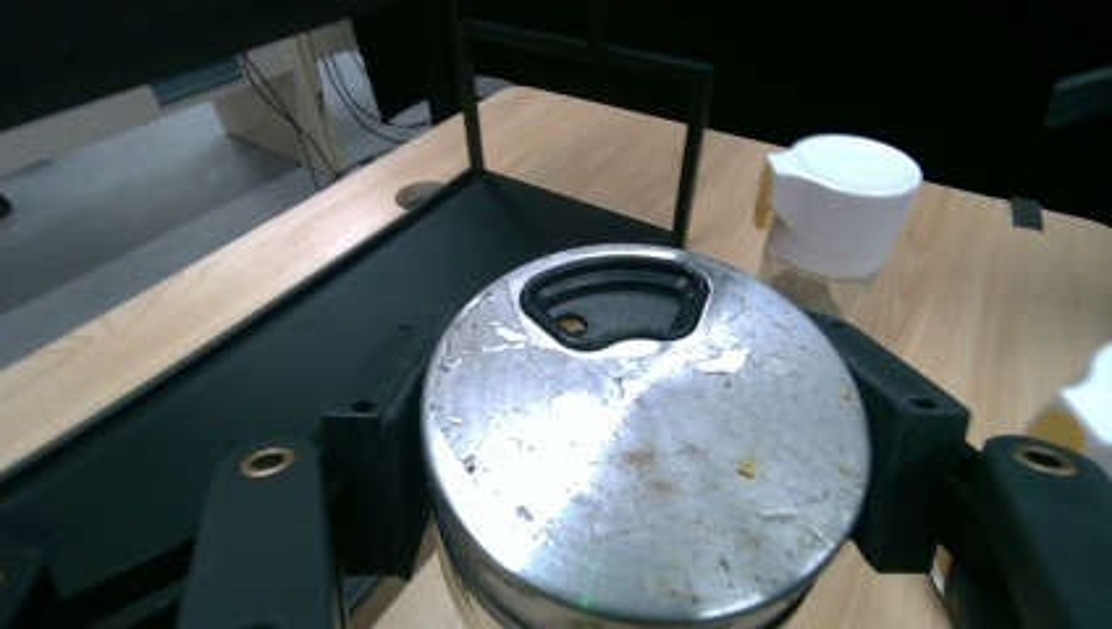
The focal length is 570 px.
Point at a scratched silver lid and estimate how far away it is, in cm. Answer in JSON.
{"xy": [646, 452], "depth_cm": 6.9}
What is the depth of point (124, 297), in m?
1.462
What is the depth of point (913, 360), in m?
0.386
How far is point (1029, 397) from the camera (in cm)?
36.2
